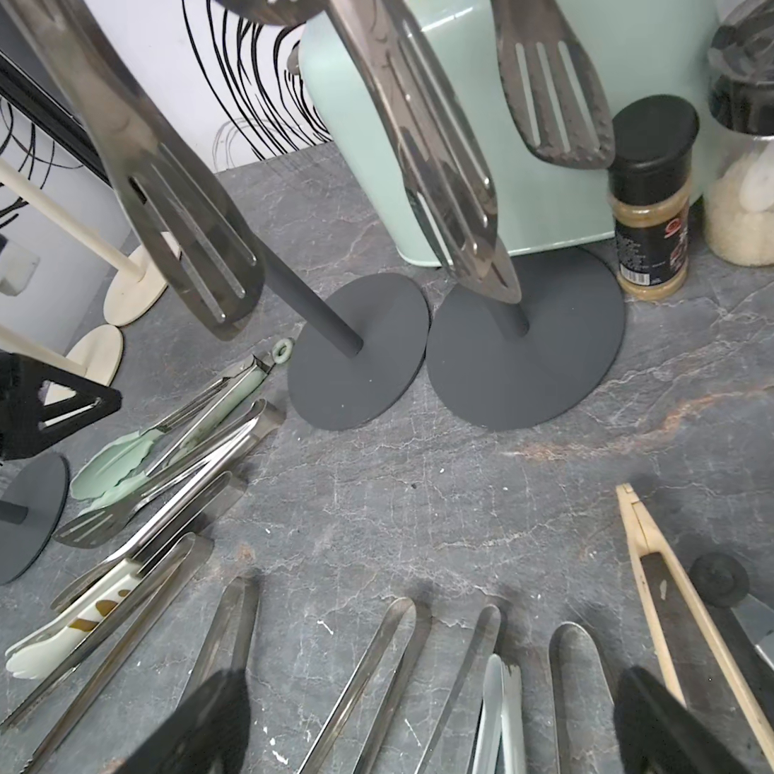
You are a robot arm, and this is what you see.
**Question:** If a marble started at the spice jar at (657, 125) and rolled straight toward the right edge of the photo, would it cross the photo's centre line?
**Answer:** No.

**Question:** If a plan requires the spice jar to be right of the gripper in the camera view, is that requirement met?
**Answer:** Yes.

